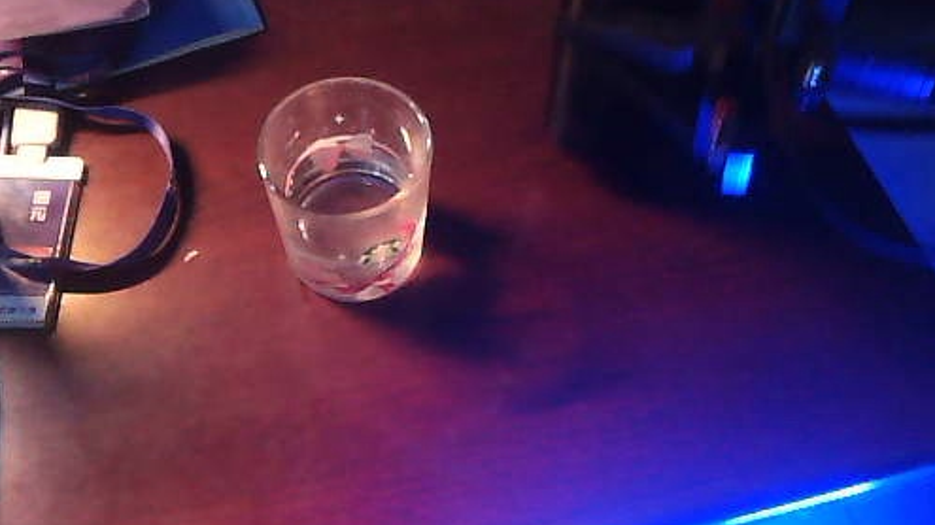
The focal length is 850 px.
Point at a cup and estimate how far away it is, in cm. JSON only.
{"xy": [346, 142], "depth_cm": 42.6}
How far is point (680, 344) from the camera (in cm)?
42.8
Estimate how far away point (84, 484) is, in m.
0.400
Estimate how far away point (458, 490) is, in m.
0.396
